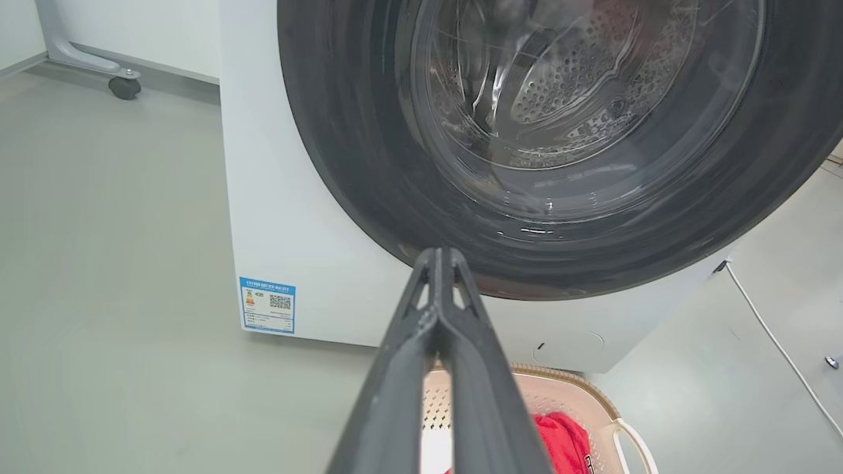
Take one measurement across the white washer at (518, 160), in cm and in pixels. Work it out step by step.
Physical size ≈ 51.7 cm
Edge pixels: (226, 160), (821, 160)
Size in the image = 821 - 226 = 595 px
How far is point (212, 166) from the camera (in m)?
0.751
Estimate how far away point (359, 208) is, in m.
0.339
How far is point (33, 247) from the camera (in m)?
0.528
